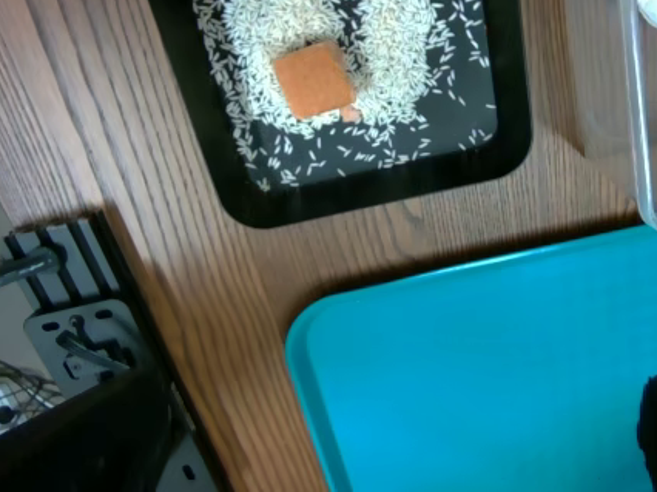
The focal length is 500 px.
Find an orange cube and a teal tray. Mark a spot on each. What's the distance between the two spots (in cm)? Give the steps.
Orange cube: at (312, 74), depth: about 28.0 cm
Teal tray: at (472, 367), depth: about 39.6 cm
Difference in the image plane: about 22.5 cm
Depth difference = 39.6 - 28.0 = 11.6 cm
Straight-line distance = sqrt(difference in the image plane^2 + depth difference^2) = sqrt(22.5^2 + 11.6^2) = 25.3 cm
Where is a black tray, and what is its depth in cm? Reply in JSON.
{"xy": [287, 205], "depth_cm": 32.5}
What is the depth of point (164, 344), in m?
0.36
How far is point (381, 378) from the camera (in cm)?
39.1
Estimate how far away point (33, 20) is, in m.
0.28
